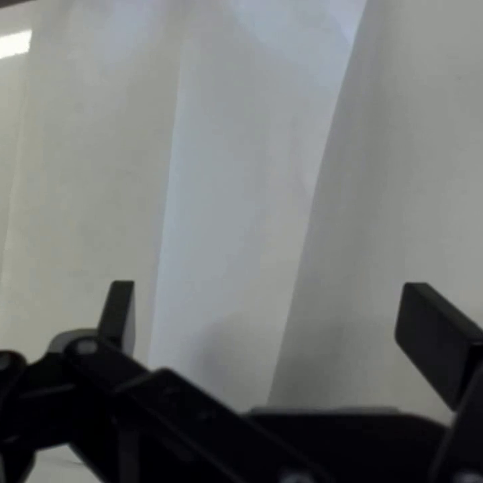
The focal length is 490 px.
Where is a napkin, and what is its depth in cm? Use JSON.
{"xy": [239, 202], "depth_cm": 21.4}
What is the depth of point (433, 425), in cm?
9.3
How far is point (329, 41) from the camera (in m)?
0.21
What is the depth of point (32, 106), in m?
0.24
